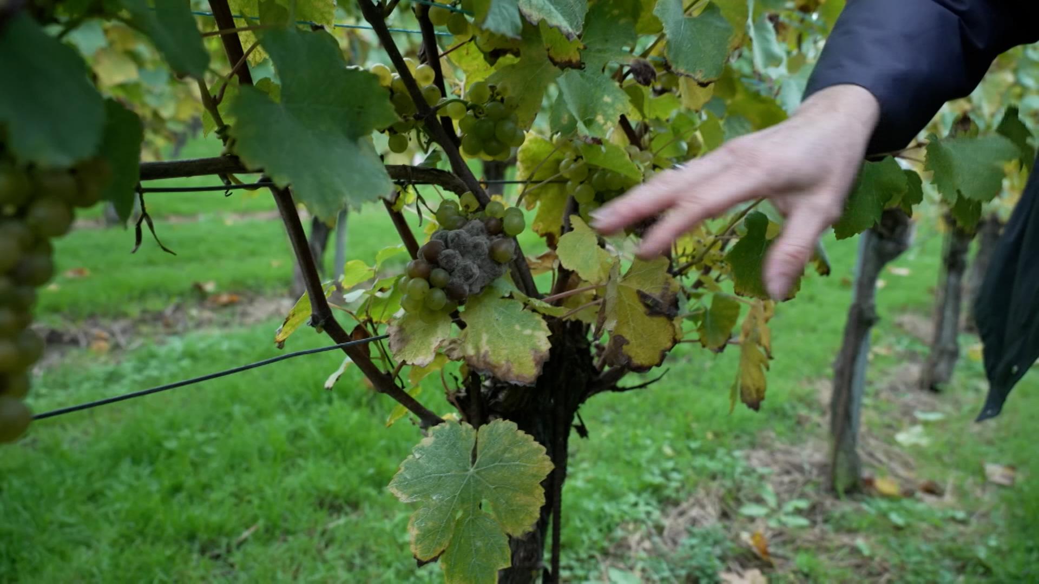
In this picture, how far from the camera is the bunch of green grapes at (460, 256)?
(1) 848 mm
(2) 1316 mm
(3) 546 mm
3
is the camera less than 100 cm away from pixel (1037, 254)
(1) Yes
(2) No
1
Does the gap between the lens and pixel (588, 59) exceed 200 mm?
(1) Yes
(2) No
1
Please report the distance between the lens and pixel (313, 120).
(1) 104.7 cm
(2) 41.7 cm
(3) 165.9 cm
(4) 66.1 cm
2
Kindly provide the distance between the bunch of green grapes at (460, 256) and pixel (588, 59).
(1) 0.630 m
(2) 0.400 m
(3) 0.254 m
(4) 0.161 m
4
